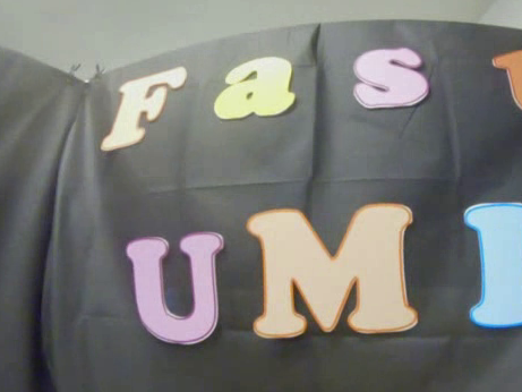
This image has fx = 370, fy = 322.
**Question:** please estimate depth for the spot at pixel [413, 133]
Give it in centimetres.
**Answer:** 84.4 centimetres

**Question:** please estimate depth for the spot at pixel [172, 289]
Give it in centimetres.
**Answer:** 88.9 centimetres

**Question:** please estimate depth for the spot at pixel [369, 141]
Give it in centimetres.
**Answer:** 86.9 centimetres

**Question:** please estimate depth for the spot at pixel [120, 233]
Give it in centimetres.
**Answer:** 100.2 centimetres

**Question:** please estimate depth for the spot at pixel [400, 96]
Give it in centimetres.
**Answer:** 89.8 centimetres

